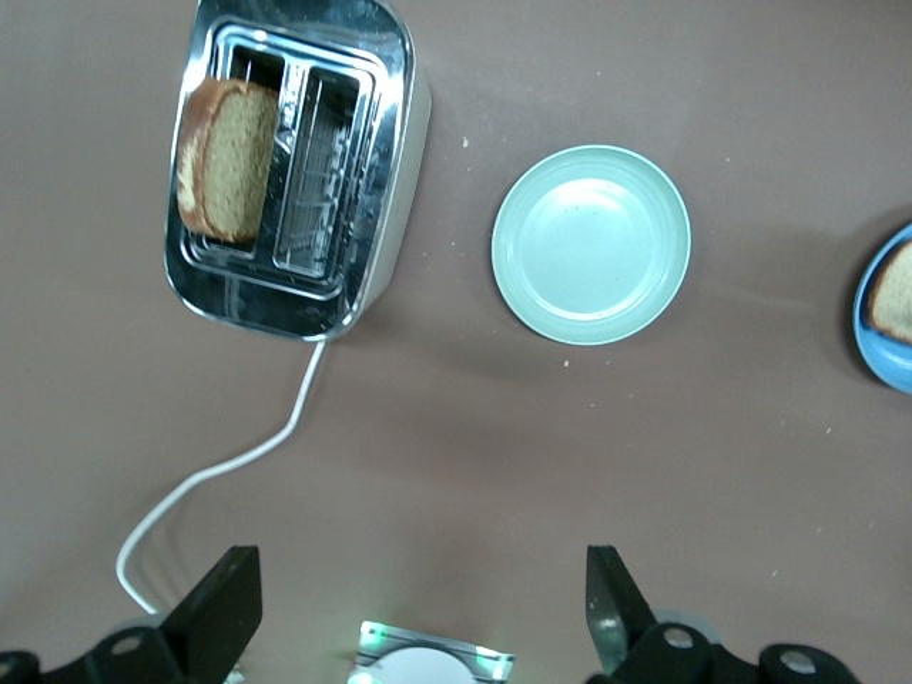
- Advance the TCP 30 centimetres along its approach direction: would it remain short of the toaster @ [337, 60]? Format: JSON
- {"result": false}
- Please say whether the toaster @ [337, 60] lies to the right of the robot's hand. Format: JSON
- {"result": false}
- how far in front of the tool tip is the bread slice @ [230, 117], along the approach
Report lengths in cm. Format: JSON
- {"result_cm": 20.1}
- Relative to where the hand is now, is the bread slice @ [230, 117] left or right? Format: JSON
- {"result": "left"}
